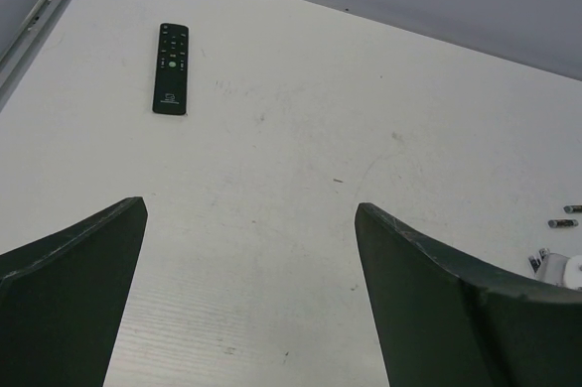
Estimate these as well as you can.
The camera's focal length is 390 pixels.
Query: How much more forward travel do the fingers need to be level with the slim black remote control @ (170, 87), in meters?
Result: approximately 0.293m
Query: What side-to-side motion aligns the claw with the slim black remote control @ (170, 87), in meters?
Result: 0.112m to the left
